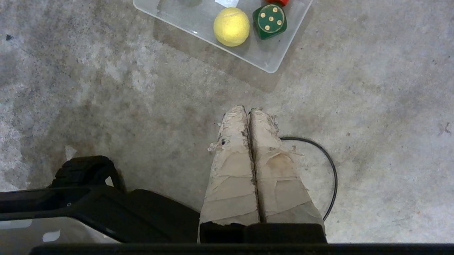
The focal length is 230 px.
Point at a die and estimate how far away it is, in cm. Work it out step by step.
Position in the image: (268, 15)
Endpoints: (254, 27), (285, 14)
Size in the image = √((285 − 254)² + (27 − 14)²) = 34 px
True size ≈ 5.4 cm
Depth = focal length × true size / size in the image = 230 × 5.4 / 34 = 36.5 cm
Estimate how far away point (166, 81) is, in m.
0.474
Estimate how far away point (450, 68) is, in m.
0.443
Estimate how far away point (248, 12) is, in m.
0.431
